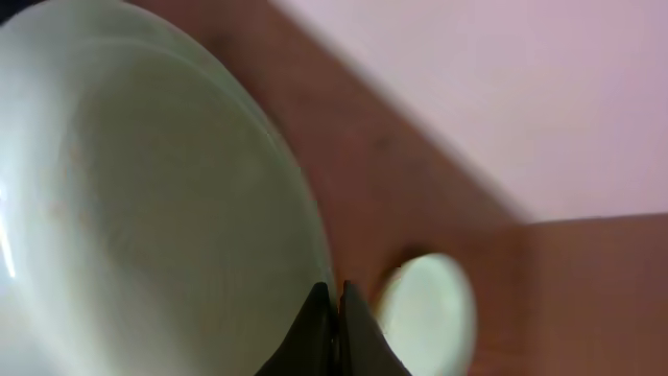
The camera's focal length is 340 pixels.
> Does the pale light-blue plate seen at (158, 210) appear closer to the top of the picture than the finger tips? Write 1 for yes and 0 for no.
1
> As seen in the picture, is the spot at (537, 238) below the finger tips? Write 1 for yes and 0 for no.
0
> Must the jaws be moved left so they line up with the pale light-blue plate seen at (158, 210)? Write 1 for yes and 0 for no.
1
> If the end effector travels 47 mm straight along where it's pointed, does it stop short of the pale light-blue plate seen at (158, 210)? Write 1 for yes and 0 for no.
0
